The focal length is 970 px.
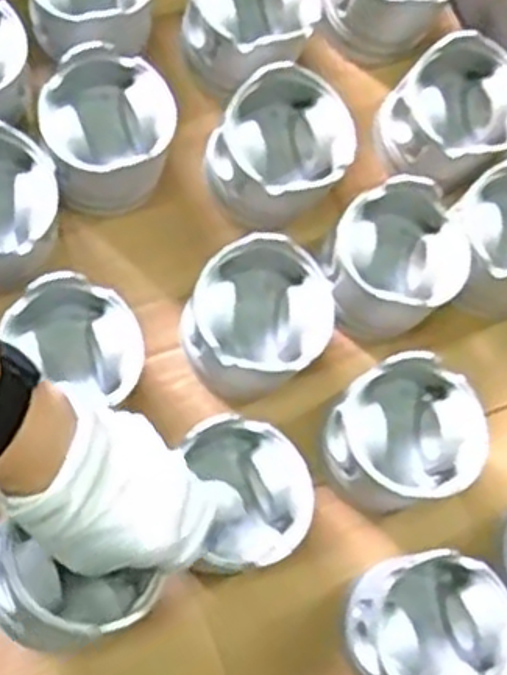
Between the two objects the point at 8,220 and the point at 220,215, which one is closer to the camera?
the point at 8,220

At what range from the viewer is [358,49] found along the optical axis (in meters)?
0.769

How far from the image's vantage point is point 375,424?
641 millimetres

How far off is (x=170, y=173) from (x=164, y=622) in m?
0.317

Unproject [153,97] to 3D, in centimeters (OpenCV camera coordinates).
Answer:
(-6.8, -16.4, 65.3)

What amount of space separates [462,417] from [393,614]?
0.136m

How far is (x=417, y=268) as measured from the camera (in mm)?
694

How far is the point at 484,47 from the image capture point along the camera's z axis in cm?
72.5

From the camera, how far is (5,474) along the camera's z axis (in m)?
0.444

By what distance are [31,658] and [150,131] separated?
0.359 m

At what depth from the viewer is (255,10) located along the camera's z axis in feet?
2.472

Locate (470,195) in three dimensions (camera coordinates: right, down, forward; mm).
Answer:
(152, -101, 699)

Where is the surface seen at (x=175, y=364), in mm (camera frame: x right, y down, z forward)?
(-56, 19, 691)

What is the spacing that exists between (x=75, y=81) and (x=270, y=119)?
5.80 inches

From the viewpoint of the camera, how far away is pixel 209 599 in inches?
26.02

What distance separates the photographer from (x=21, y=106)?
0.675 m

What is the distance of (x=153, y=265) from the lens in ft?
2.341

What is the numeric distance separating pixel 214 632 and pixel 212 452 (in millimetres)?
120

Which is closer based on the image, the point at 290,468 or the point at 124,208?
the point at 290,468

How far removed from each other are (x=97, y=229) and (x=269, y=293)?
13.5 centimetres

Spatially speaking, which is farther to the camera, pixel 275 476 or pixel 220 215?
pixel 220 215
